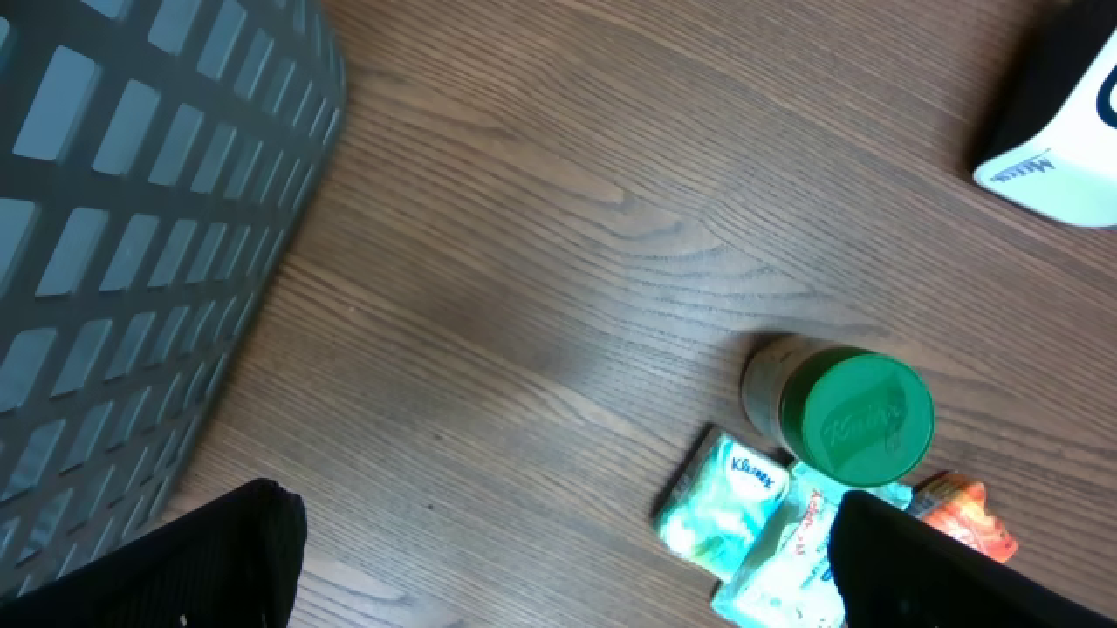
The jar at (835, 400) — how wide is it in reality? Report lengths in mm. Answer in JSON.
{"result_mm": 60}
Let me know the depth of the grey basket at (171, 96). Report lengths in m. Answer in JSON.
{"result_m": 0.162}
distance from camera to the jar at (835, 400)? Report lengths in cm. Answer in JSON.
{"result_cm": 26.6}
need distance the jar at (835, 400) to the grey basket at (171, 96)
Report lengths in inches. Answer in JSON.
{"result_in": 11.1}
